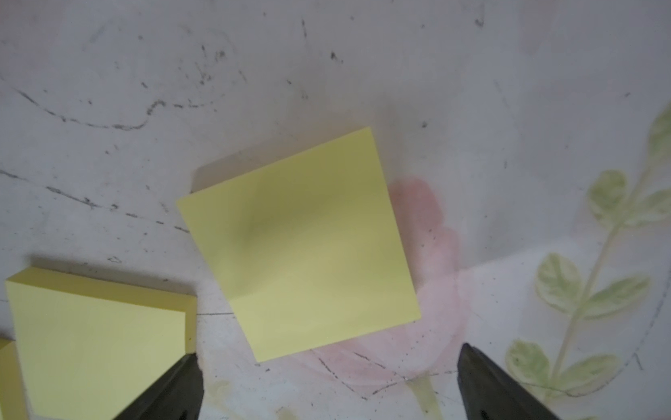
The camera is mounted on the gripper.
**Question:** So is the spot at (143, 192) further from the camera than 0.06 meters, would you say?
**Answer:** yes

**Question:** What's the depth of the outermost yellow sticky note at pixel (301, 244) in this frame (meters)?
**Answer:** 0.107 meters

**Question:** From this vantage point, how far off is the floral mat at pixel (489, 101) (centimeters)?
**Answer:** 10.2 centimeters

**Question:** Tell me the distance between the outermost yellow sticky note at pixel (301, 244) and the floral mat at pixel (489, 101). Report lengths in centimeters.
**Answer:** 8.6 centimeters

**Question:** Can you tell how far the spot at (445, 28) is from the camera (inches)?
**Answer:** 3.7 inches

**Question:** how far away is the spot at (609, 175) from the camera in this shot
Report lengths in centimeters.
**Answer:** 11.1 centimeters

